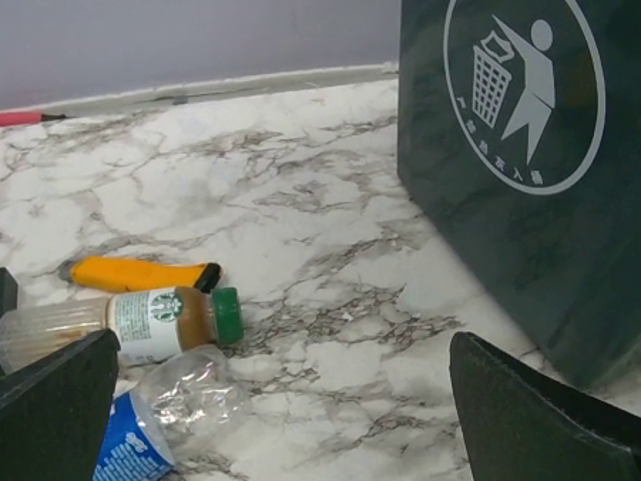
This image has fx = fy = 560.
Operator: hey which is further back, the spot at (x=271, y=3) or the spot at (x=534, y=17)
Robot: The spot at (x=271, y=3)
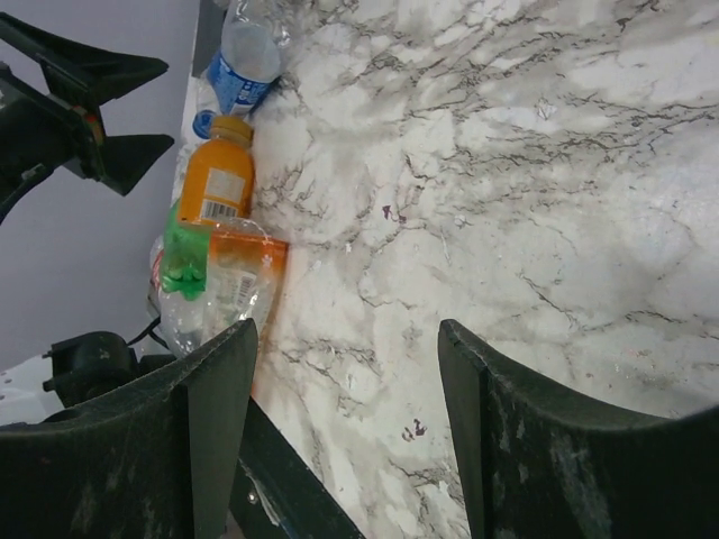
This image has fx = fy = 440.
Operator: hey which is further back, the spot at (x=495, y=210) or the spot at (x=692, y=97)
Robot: The spot at (x=495, y=210)
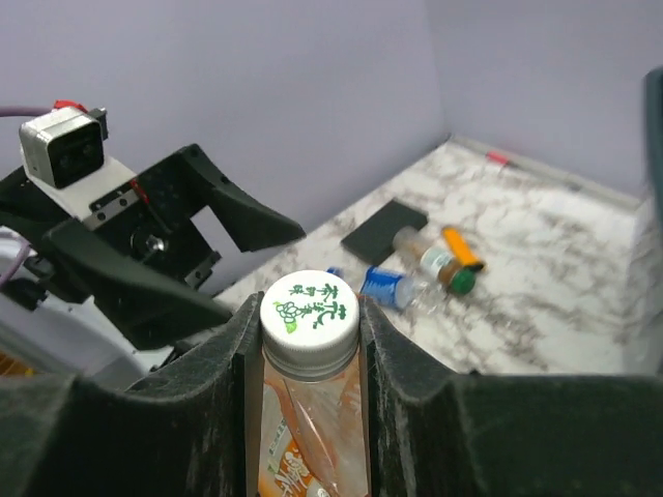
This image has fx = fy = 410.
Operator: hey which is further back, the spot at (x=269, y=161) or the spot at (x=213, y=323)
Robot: The spot at (x=269, y=161)
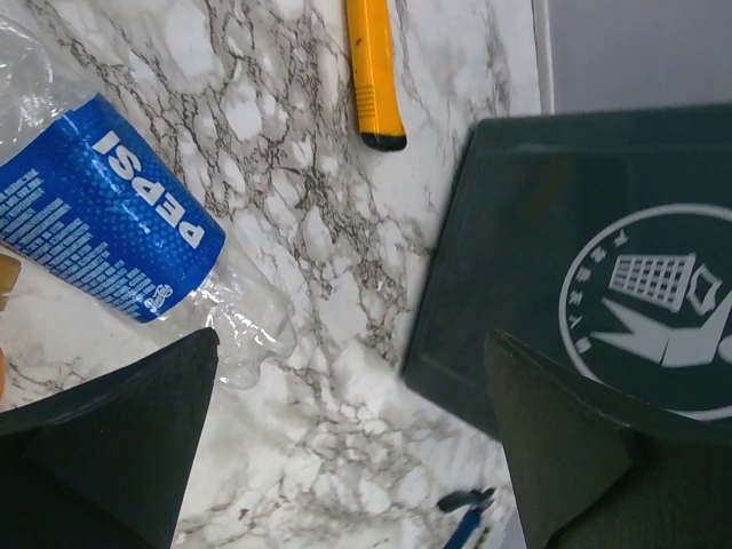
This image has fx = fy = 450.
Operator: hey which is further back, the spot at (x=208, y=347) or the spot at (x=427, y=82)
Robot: The spot at (x=427, y=82)
